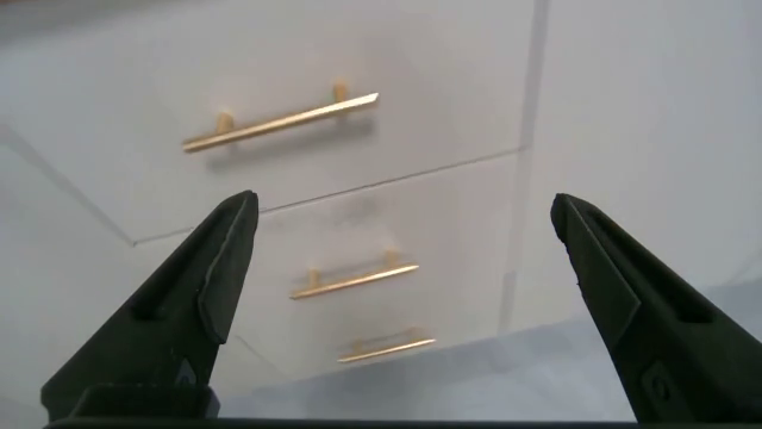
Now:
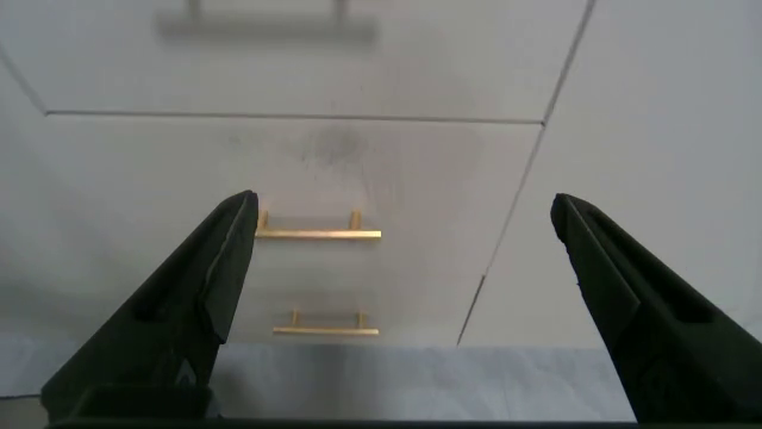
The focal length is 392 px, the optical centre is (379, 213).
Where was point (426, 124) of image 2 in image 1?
[426, 176]
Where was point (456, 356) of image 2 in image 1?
[505, 344]
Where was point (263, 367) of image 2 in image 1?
[337, 394]
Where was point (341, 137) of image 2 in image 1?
[362, 203]
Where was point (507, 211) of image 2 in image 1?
[510, 219]
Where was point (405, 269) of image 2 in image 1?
[439, 284]
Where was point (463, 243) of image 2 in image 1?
[481, 252]
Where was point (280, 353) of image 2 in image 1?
[348, 378]
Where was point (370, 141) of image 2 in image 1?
[386, 199]
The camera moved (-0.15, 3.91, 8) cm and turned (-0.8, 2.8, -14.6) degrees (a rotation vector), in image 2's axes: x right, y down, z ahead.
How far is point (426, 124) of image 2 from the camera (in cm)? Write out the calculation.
Match in image 1: (426, 176)
Lens distortion: small
Corrected for the turn = (426, 176) rotated by (0.8, -2.8, 14.6) degrees = (415, 181)
Shift in y = 181 - 124 = 57 px
Pixels from centre = 181 - 213 = -32 px
Depth = (focal length * move down - pixels from centre * move ahead) / shift = (392 * 3.91 - (-32) * 8) / 57 = (1532.72 - (-256)) / 57 = 1788.72 / 57 = 31.4 cm
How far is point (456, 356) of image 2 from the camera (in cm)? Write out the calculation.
Match in image 1: (505, 344)
Lens distortion: small
Corrected for the turn = (505, 344) rotated by (0.8, -2.8, 14.6) degrees = (448, 361)
Shift in x = 448 - 456 = -8 px, too small to triangulate
Estimated depth ≈ 73.5 cm
